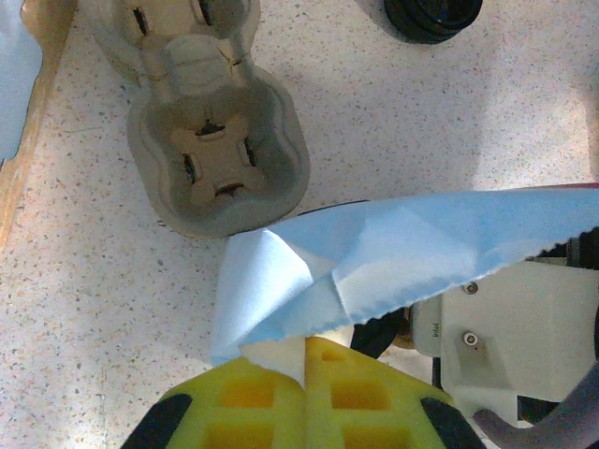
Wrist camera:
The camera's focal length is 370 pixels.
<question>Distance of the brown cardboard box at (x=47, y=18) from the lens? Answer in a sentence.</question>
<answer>The depth is 24.0 centimetres.</answer>
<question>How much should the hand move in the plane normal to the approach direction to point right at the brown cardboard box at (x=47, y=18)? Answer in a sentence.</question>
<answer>The gripper should go 17.3 centimetres left and 8.6 centimetres up.</answer>
